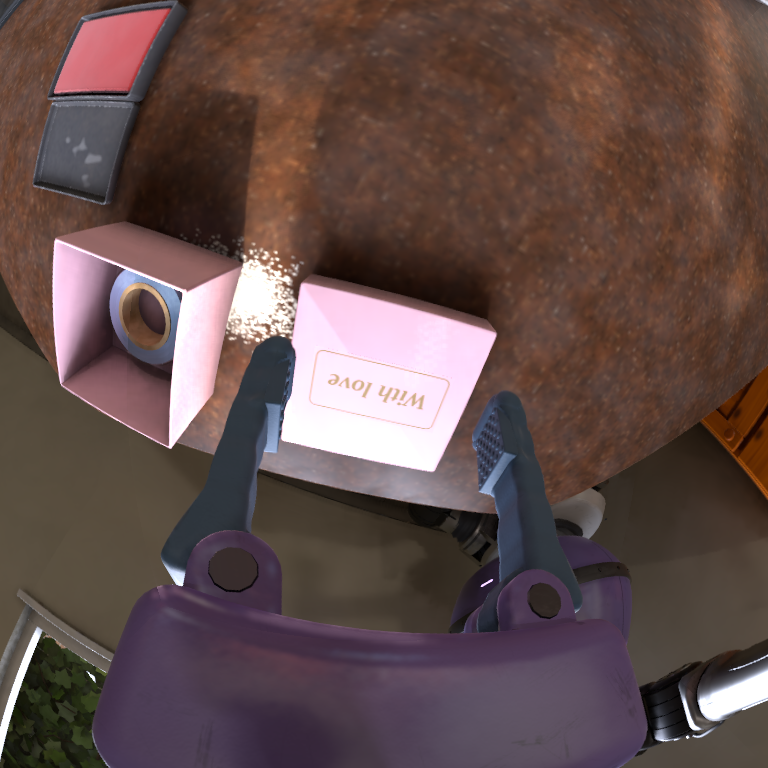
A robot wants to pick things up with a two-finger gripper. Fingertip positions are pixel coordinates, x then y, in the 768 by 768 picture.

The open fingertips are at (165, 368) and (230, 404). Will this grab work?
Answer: Yes

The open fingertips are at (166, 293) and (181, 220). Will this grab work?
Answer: Yes

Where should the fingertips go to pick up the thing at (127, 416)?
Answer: [[151, 281], [166, 220]]

